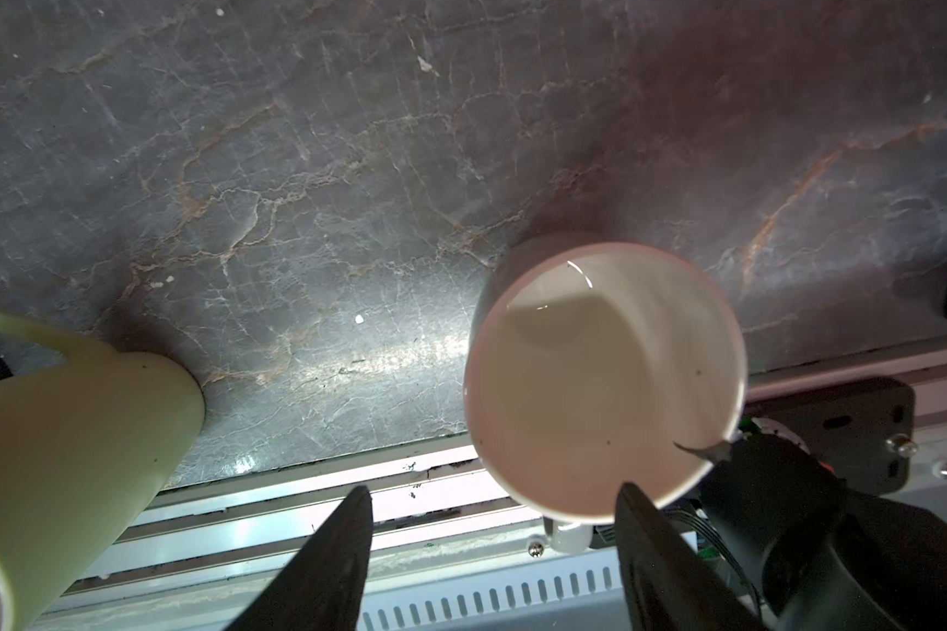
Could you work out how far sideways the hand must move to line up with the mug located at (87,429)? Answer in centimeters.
It's 16.6 cm left.
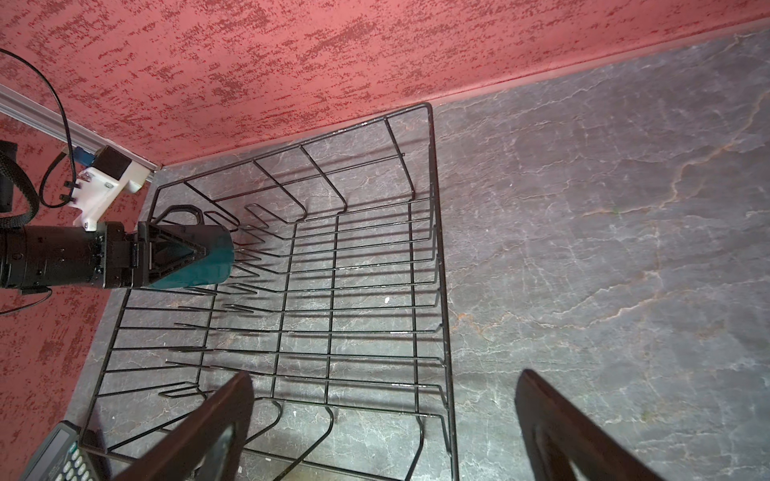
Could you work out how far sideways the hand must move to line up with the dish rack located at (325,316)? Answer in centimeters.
It's 8.0 cm left.
